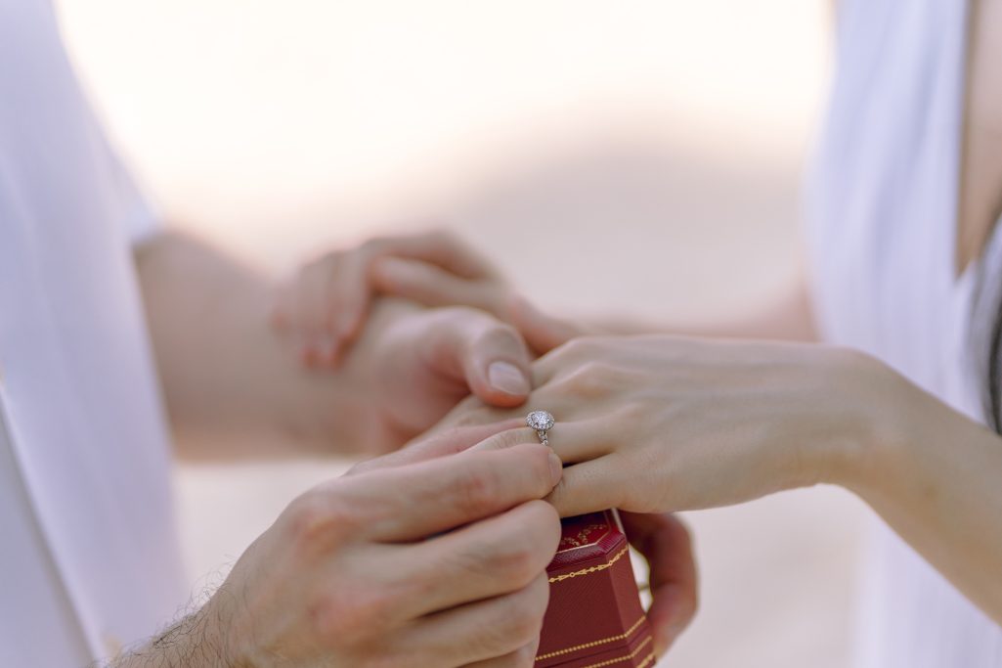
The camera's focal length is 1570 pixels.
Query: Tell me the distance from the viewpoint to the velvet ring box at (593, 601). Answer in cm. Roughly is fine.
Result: 58 centimeters
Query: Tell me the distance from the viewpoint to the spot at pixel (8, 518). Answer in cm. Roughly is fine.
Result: 64 centimeters
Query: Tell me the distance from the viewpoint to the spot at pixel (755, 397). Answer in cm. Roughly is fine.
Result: 62 centimeters
